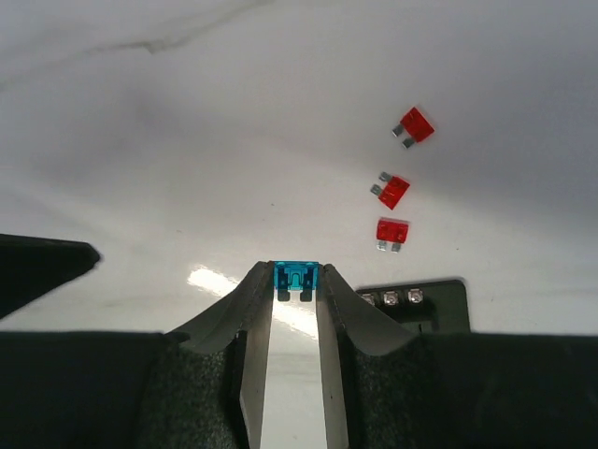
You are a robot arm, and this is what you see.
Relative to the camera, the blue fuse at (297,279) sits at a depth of 142 mm.
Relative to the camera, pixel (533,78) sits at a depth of 202 mm.
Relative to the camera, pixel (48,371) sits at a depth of 31 mm.
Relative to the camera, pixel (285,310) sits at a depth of 259 mm.
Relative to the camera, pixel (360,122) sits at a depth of 227 mm.
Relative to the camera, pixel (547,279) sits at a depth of 219 mm.
